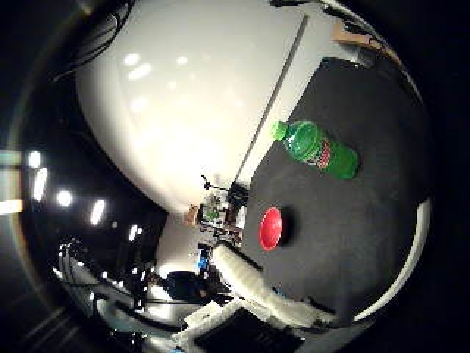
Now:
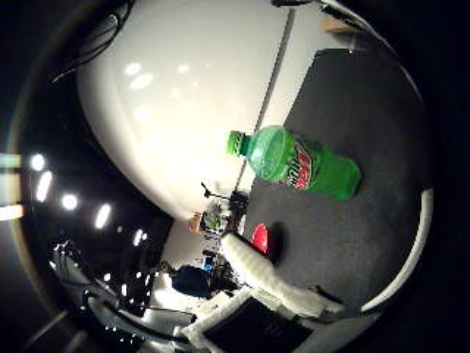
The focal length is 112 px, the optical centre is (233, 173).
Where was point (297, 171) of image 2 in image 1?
[322, 152]
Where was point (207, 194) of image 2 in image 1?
[207, 186]
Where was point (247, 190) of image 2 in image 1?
[247, 181]
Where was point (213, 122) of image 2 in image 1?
[219, 114]
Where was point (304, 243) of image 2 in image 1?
[315, 219]
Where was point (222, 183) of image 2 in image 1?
[222, 174]
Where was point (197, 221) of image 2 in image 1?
[194, 213]
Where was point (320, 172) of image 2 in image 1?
[335, 154]
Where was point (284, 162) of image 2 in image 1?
[316, 144]
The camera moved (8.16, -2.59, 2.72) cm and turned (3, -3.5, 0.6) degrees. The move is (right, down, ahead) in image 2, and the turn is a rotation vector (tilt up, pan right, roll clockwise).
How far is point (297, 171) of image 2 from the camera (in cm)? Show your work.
Match in image 1: (322, 152)
Lens distortion: too large to triangulate
Depth by eye ≈ 11.4 cm
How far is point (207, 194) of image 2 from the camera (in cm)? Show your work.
Match in image 1: (207, 186)
Lens distortion: small
Corrected for the turn = (207, 186) rotated by (-3, 3.5, -0.6) degrees = (214, 192)
Parallax in x = 214 − 207 = 7 px, too small to triangulate
Depth by eye ≈ 140.7 cm
